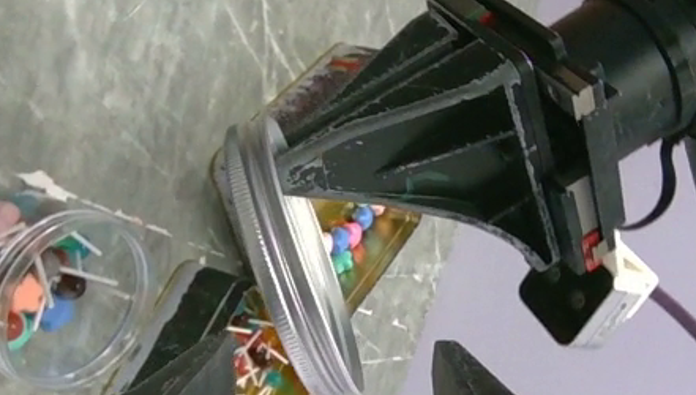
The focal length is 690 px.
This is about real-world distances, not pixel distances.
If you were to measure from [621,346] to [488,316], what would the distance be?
0.155 metres

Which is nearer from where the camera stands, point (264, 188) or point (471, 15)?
point (264, 188)

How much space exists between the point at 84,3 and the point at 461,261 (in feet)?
2.000

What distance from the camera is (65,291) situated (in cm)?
34.1

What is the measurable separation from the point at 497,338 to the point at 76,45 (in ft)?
2.005

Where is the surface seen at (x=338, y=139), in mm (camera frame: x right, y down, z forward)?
(-3, -18, 220)

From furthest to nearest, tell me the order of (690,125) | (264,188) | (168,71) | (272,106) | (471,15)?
(272,106), (168,71), (690,125), (471,15), (264,188)

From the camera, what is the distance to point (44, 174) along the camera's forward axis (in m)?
0.344

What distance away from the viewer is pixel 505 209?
25.0 centimetres

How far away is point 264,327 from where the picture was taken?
50.6cm

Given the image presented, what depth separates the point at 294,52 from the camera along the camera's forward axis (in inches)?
19.48

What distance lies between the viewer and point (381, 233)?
621mm

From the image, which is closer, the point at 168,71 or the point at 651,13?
the point at 651,13

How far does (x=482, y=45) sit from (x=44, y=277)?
0.233m

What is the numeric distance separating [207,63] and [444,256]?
49.5 cm

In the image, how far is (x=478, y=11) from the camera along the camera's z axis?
23.4cm

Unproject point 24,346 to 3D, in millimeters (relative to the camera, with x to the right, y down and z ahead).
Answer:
(-170, 78, 354)

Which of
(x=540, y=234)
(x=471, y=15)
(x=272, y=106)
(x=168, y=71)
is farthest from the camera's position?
(x=272, y=106)

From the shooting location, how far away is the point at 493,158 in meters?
0.239

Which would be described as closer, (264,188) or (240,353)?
(264,188)

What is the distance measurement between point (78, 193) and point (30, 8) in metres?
0.094

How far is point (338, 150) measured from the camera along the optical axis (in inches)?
8.71

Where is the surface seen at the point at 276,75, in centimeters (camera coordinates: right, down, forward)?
(-4.9, -8.3, 48.4)
